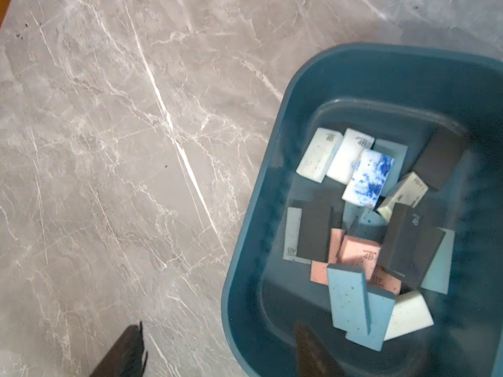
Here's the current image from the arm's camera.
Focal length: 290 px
jaw tips to the storage box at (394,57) forward along the tool axis	6.5 inches.
the storage box left or right of hand	Right.
Aim at the storage box image vertical direction	Up.
